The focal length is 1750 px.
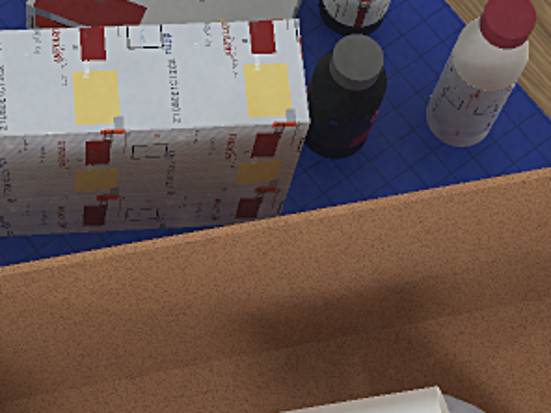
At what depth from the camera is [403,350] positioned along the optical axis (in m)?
1.063

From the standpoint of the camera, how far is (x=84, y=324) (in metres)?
0.921

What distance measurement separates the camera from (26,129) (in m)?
0.930

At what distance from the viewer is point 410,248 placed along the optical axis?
931mm

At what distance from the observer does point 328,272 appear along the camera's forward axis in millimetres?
936
